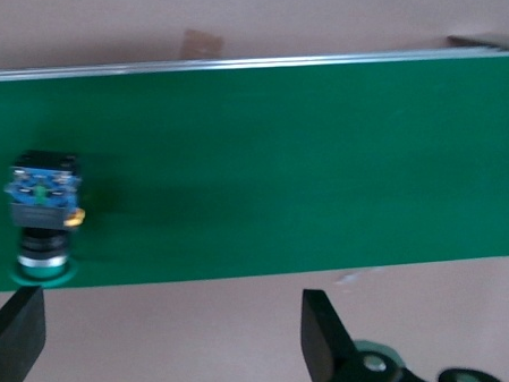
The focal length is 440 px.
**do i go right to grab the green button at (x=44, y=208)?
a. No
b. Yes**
a

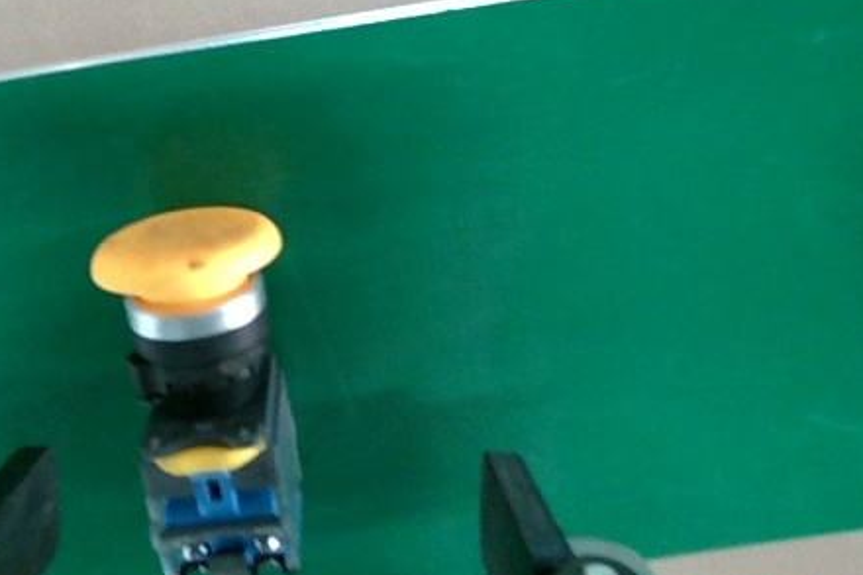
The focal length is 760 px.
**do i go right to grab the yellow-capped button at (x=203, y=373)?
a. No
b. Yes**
a

